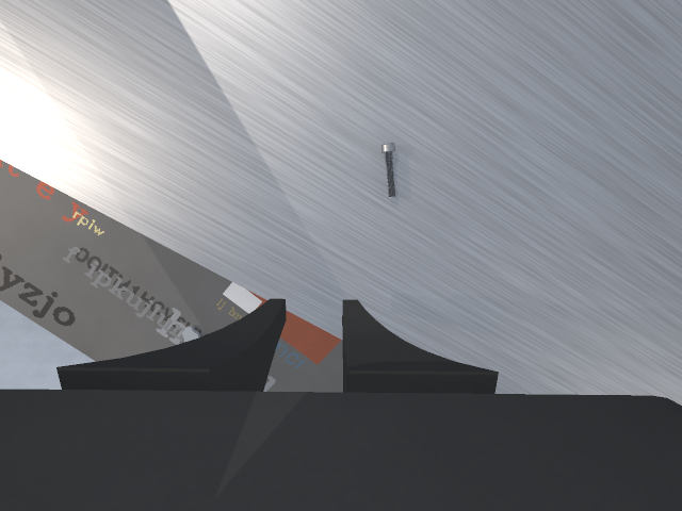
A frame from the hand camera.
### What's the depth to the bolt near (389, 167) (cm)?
The camera is 13.2cm from the bolt near (389, 167).

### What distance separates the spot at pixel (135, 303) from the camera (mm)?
It's about 155mm away.

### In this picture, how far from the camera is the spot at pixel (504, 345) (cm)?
16.0cm, roughly.

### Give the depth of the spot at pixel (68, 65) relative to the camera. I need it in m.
0.125m from the camera.

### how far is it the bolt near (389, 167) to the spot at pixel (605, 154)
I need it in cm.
~10.2cm

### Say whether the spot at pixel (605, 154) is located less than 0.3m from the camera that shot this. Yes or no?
yes

